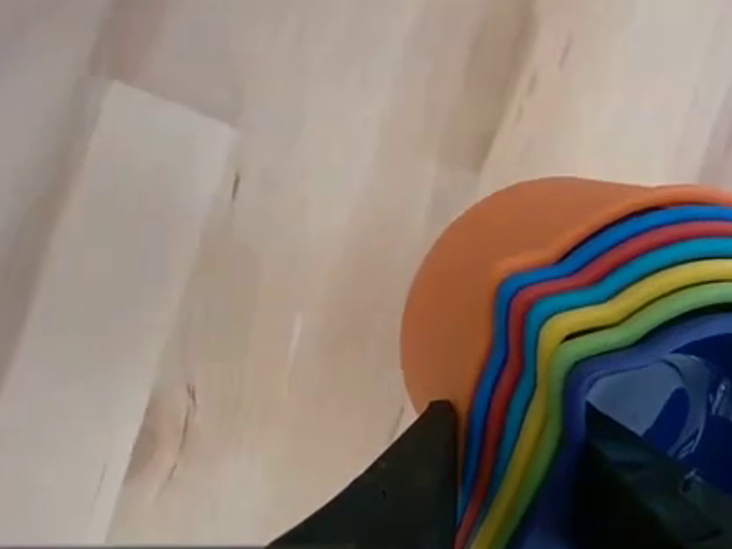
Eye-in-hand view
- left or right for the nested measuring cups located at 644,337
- Right.
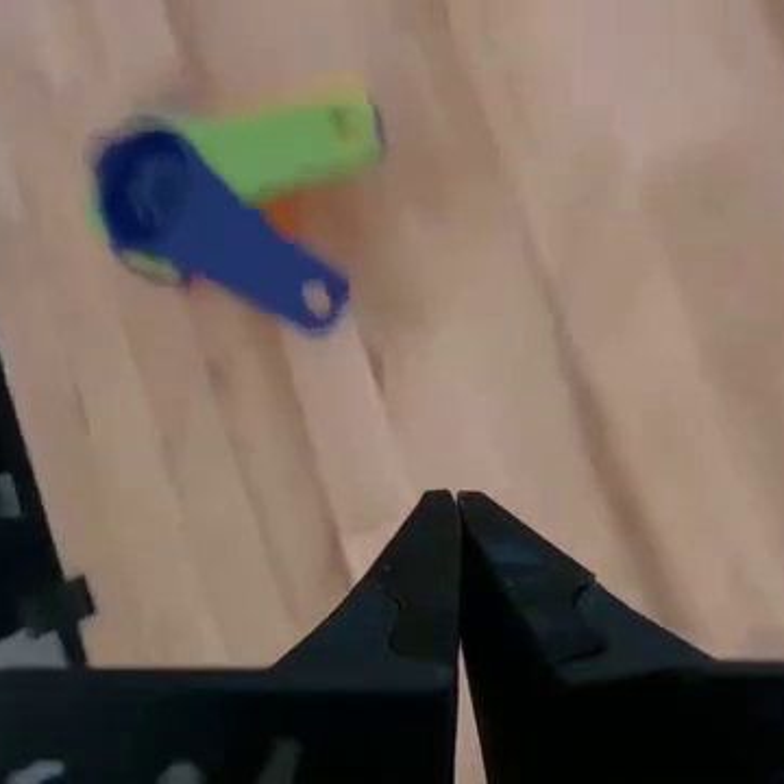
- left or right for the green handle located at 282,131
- Left.
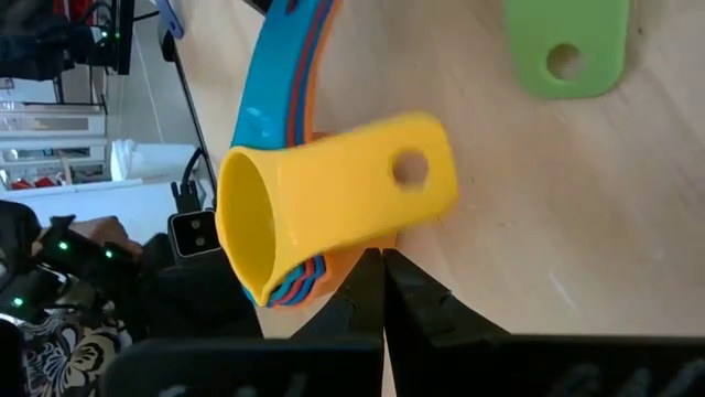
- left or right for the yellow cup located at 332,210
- Left.
